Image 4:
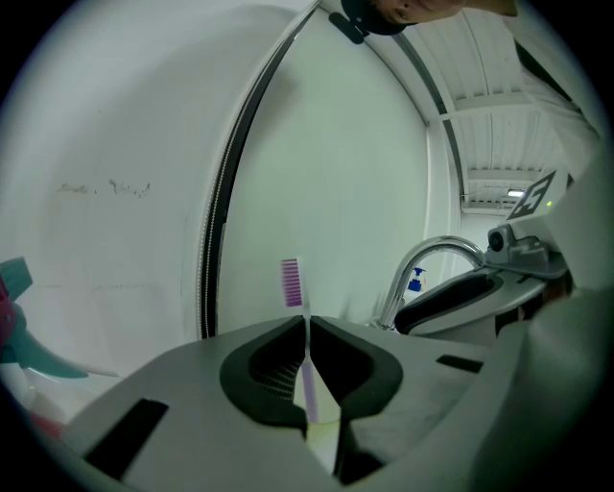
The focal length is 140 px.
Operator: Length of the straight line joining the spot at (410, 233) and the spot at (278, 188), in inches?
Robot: 36.4 inches.
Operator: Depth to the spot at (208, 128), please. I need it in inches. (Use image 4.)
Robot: 7.6 inches.
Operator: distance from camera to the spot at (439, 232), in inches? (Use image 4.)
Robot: 43.6 inches.
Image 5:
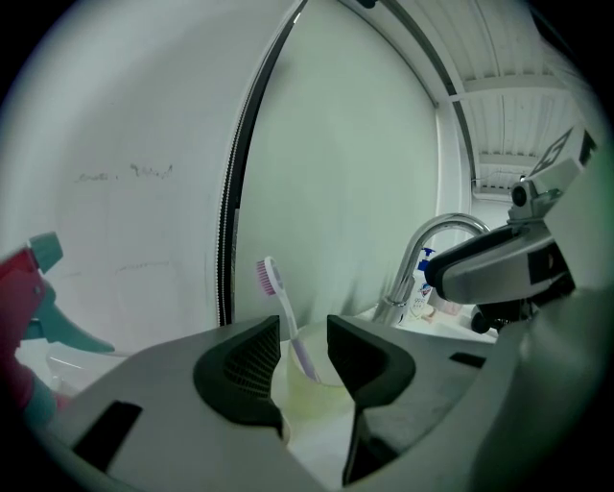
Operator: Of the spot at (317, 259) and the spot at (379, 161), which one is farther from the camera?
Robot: The spot at (379, 161).
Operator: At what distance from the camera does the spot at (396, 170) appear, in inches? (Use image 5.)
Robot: 21.8 inches.
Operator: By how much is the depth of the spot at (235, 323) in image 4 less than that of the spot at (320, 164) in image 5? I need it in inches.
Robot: 2.9 inches.
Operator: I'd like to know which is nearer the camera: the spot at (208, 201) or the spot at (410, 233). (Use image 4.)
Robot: The spot at (208, 201).
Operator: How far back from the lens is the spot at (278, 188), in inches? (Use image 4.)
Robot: 12.1 inches.
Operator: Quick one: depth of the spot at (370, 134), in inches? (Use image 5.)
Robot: 16.9 inches.
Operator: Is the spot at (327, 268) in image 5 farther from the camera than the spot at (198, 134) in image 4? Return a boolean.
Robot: True
